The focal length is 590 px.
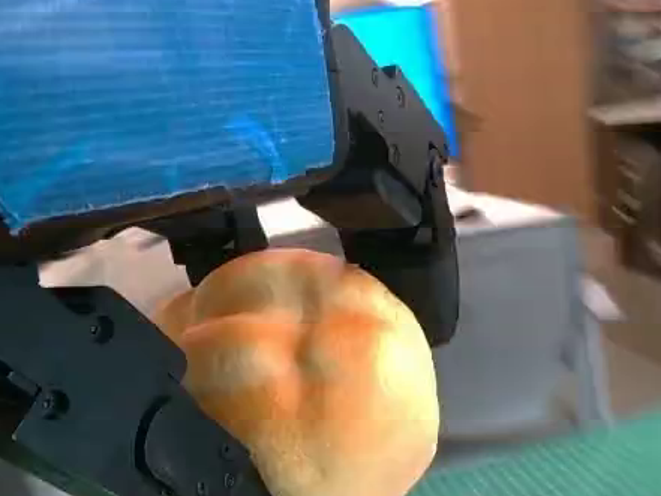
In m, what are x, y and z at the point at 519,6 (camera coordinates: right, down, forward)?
(1.088, -1.388, 3.446)

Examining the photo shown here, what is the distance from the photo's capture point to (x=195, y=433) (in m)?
0.093

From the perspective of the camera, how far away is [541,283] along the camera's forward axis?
941mm

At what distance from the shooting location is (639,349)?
2.232 m

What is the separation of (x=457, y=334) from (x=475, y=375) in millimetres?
80

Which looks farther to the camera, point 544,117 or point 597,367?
point 544,117

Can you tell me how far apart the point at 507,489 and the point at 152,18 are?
1.386 feet

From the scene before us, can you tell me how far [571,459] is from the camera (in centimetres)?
43.0

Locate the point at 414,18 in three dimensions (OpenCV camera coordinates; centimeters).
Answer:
(17.9, -48.9, 128.0)

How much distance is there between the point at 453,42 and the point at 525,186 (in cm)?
104.7

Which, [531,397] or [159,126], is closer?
[159,126]

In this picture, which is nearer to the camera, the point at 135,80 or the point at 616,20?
the point at 135,80

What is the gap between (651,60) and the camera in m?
2.883

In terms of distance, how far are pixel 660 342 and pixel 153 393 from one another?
2.559 meters

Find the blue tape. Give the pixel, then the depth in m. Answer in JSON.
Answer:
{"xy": [120, 50], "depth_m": 0.061}

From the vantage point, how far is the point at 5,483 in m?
1.339

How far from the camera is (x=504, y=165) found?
3.701 meters

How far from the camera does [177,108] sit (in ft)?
0.218
